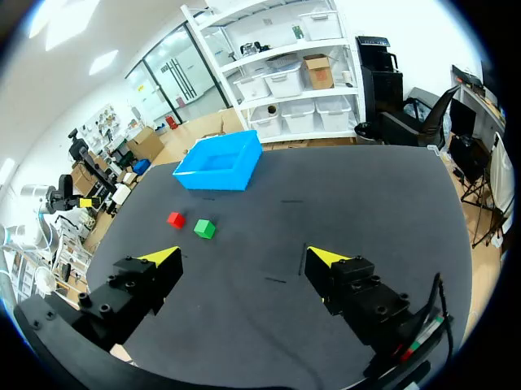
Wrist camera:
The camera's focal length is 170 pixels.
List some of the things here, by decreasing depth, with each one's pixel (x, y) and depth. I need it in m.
1. cardboard box: [146, 145]; 2.886 m
2. blue plastic bin: [142, 166]; 2.771 m
3. cardboard box: [129, 178]; 2.488 m
4. white metal shelf: [282, 137]; 1.568 m
5. white storage bin: [267, 124]; 1.526 m
6. white storage bin: [298, 114]; 1.351 m
7. white storage bin: [252, 87]; 1.306 m
8. white storage bin: [335, 113]; 1.193 m
9. white storage bin: [285, 81]; 1.087 m
10. white metal shelf: [338, 90]; 1.025 m
11. cardboard box: [317, 66]; 0.931 m
12. blue plastic bin: [228, 162]; 0.528 m
13. red cube: [176, 219]; 0.404 m
14. green cube: [203, 228]; 0.344 m

